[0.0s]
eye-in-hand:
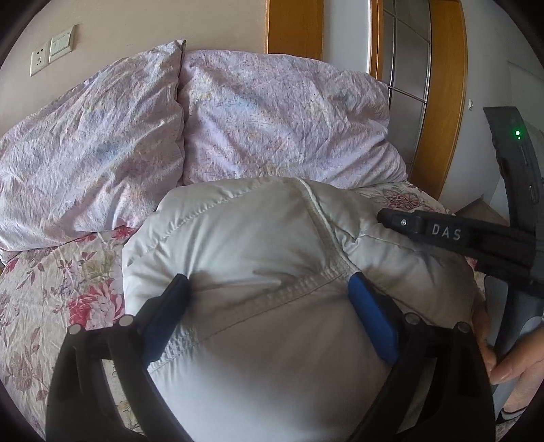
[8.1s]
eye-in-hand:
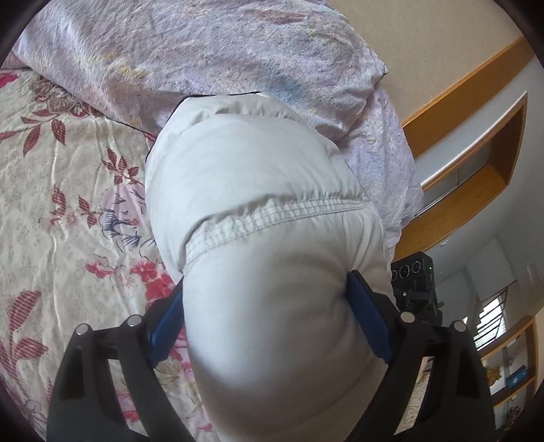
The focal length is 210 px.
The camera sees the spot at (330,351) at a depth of 8.5 centimeters.
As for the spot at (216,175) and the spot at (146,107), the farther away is the spot at (146,107).
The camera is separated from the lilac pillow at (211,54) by 17.3 centimeters.
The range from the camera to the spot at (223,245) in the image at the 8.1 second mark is 8.5 centimeters.
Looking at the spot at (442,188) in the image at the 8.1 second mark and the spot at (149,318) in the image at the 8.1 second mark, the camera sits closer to the spot at (149,318) in the image at the 8.1 second mark.
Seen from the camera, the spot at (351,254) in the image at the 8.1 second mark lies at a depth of 11.4 centimeters.
